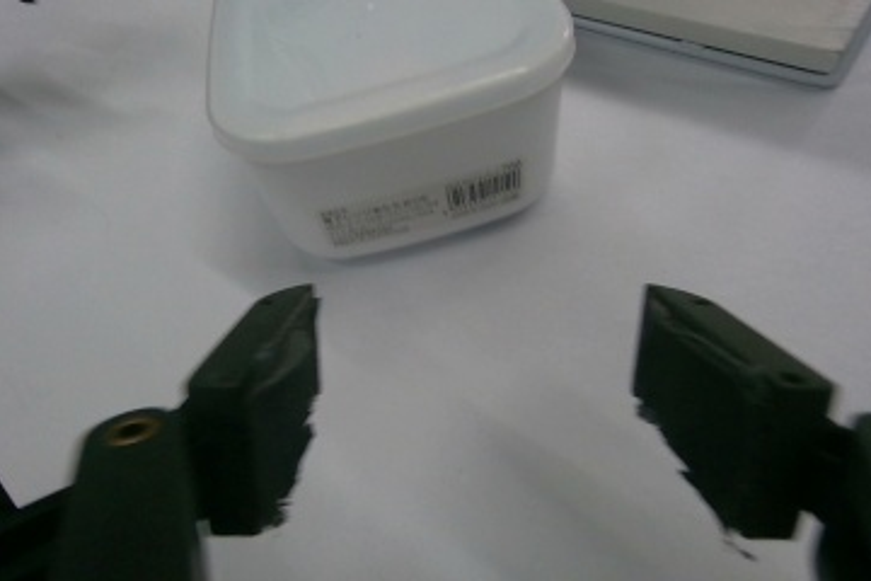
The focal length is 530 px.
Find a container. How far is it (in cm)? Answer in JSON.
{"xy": [388, 114], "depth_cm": 14.2}
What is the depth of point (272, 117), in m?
0.146
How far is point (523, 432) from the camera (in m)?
0.153
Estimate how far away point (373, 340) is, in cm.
17.8
